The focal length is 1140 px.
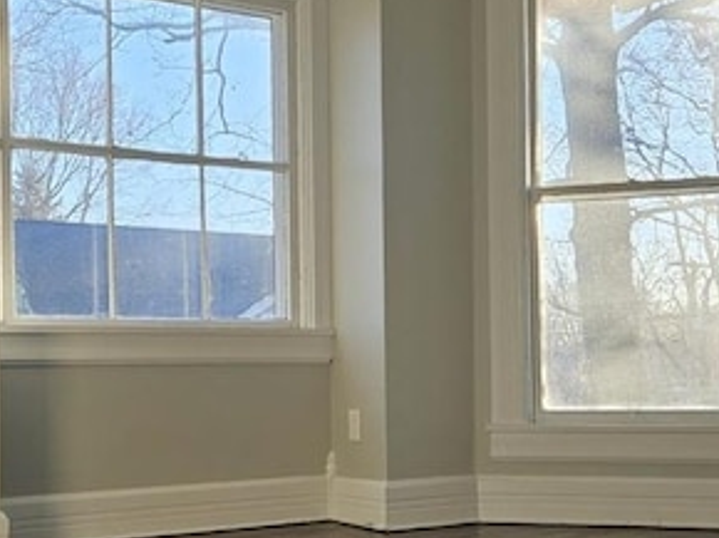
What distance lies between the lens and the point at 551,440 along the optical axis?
4320 mm

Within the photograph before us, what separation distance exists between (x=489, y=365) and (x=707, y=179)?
3.47 ft

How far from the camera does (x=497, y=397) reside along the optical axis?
14.3ft

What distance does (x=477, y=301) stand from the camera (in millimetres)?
4423

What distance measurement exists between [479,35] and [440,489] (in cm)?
175

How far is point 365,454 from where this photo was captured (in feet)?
14.0

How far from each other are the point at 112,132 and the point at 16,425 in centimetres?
109

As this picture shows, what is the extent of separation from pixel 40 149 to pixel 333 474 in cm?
165

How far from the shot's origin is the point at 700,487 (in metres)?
4.22

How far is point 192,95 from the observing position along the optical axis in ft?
14.0

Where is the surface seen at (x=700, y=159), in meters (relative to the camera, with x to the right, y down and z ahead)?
(1.27, -0.40, 4.34)

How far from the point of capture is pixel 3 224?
383cm

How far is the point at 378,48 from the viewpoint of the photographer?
4.27 metres

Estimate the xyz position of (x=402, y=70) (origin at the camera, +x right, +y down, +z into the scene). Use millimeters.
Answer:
(159, -736, 4308)

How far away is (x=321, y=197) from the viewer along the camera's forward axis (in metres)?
4.47

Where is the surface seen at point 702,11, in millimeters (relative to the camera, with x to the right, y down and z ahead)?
(1278, -957, 4379)

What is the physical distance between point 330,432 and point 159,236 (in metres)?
1.03

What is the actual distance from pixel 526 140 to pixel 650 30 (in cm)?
61
